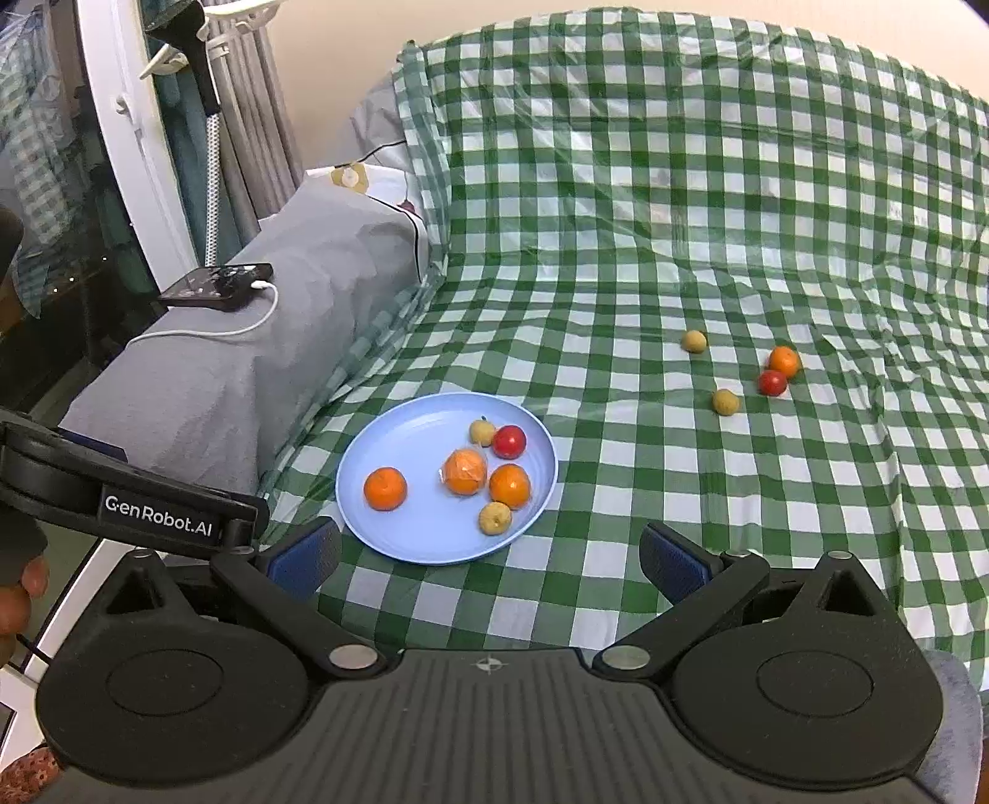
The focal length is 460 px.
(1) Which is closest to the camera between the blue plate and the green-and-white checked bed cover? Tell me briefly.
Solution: the blue plate
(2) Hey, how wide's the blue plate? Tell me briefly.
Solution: 19.6cm wide.
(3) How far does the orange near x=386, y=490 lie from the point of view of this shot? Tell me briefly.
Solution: The depth is 38.6cm.
